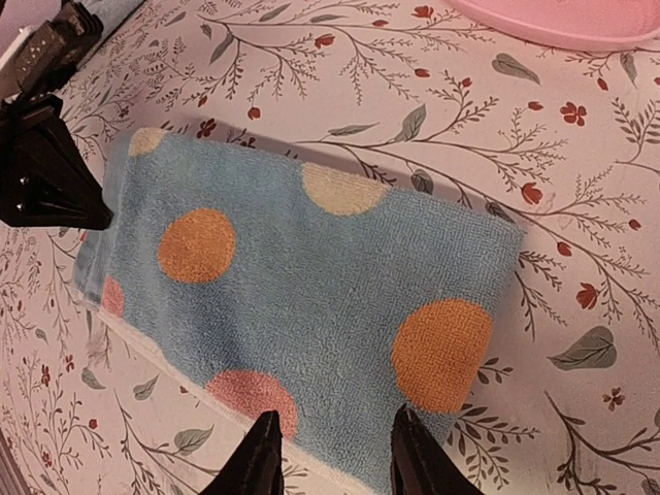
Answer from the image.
Operator: How much more must the gripper move forward for its fingers to be level with the towel at (320, 294)?
Robot: 6.9cm.
Operator: Aligning with the towel at (320, 294). Lateral correction? Vertical correction?
Robot: Left: 0.6cm, up: 0.2cm.
